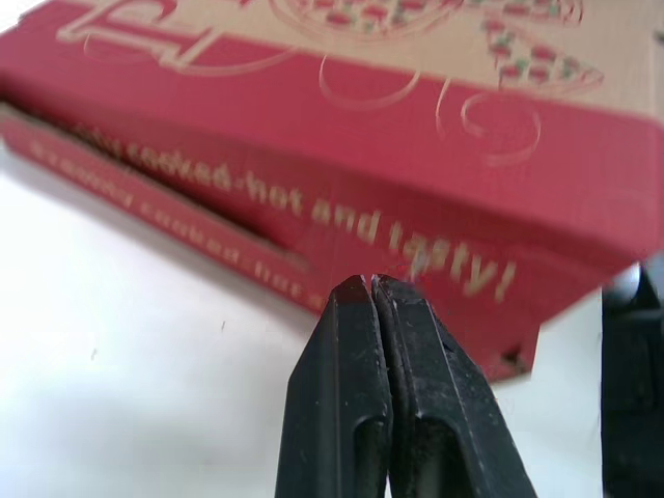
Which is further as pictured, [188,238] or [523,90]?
[188,238]

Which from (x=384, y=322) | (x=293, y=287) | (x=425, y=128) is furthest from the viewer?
(x=293, y=287)

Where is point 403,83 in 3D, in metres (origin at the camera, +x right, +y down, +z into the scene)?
(0.021, -0.051, 0.123)

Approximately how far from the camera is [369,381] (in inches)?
2.40

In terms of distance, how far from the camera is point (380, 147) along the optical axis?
0.344 ft

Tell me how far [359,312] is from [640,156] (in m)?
0.080

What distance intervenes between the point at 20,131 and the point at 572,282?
0.638 ft

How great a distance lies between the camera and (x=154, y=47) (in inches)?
5.66

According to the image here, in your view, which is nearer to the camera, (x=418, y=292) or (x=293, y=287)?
(x=418, y=292)

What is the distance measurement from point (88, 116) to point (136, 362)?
0.088 metres

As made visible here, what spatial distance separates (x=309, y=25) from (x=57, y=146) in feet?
0.346

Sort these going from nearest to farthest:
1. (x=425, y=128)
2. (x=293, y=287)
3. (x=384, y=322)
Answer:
(x=384, y=322) → (x=425, y=128) → (x=293, y=287)

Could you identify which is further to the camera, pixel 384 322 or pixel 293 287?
pixel 293 287

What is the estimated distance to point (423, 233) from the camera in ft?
0.340

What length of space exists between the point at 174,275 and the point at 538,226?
0.460 ft

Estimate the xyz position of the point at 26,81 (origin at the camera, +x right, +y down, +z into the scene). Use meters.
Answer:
(-0.105, -0.058, 0.138)

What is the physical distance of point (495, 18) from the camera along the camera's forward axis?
14.7 cm

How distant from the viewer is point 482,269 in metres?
0.102

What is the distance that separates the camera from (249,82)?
5.04 inches

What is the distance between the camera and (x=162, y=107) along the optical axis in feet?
0.403

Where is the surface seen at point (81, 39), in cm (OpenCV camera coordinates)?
(-9.3, -7.8, 14.9)

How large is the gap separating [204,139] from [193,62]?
0.125 ft

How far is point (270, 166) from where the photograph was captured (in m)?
0.113
